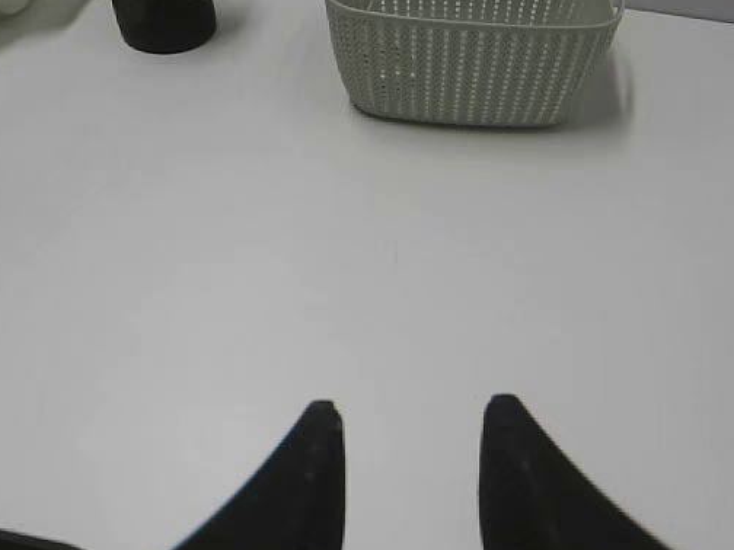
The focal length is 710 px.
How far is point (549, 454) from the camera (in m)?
0.097
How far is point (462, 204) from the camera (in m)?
0.490
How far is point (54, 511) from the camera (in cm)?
34.7
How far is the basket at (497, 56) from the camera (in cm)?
49.3
